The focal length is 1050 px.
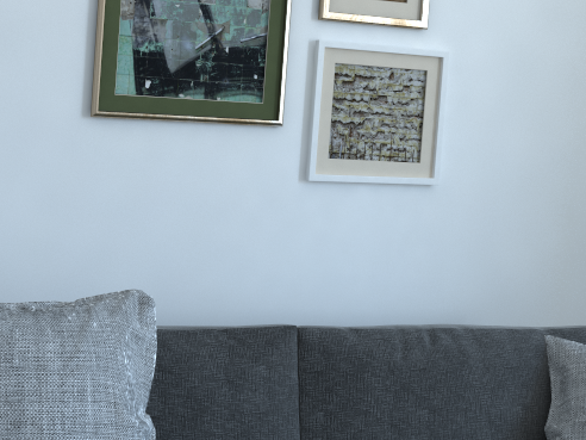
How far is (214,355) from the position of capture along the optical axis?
2.61 metres

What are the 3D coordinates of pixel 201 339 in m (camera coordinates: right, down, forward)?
(-0.23, 0.29, 2.61)

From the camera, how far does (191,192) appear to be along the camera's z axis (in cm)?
293

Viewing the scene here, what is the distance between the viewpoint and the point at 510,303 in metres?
3.41

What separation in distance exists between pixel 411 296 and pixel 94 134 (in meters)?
1.11

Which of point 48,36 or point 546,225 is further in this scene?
point 546,225

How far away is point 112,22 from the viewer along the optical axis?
2760mm

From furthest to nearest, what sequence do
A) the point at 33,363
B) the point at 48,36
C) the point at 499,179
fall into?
the point at 499,179, the point at 48,36, the point at 33,363

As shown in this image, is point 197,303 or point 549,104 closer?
point 197,303

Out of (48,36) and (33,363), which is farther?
(48,36)

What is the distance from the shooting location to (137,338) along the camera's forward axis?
7.83ft

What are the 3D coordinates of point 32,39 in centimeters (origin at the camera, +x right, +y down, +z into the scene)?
(-68, -47, 269)

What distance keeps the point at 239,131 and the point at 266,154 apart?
105 mm

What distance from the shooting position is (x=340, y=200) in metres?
3.12

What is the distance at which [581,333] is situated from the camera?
3.07 meters

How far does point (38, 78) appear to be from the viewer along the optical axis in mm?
2711

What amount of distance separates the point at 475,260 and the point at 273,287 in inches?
26.8

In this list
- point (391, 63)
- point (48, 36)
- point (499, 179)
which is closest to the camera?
point (48, 36)

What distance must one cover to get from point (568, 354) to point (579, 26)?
107 cm

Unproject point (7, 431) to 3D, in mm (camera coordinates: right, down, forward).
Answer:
(-575, 425, 2107)

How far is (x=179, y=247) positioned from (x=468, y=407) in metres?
0.88

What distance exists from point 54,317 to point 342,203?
3.62 feet

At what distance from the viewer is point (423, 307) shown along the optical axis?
3.28 m
